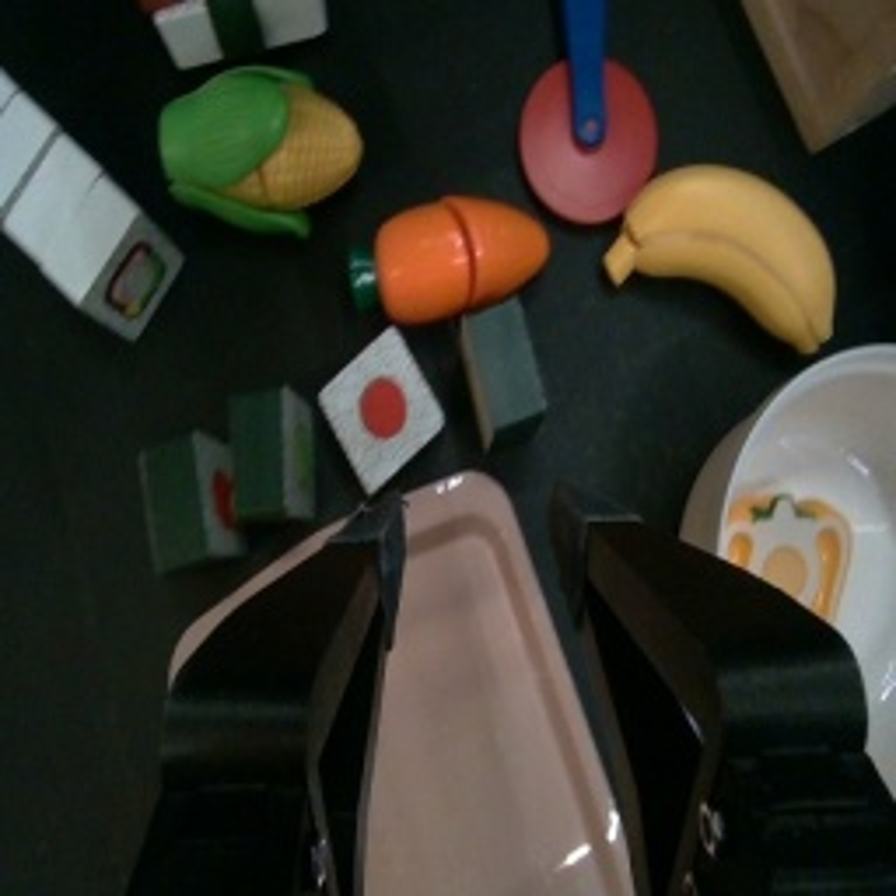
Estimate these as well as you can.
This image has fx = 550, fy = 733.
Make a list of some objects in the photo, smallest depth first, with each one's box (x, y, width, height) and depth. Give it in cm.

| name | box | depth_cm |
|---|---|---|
| white toy block | [0, 70, 182, 270] | 20.9 |
| orange toy carrot | [350, 196, 200, 130] | 21.4 |
| white toy block | [318, 329, 126, 165] | 21.7 |
| yellow toy banana | [606, 164, 230, 190] | 21.7 |
| toy corn | [158, 66, 206, 172] | 21.8 |
| pink tray | [172, 472, 462, 424] | 22.1 |
| white bowl | [682, 343, 214, 451] | 22.1 |
| red toy pizza cutter | [518, 0, 140, 224] | 23.8 |

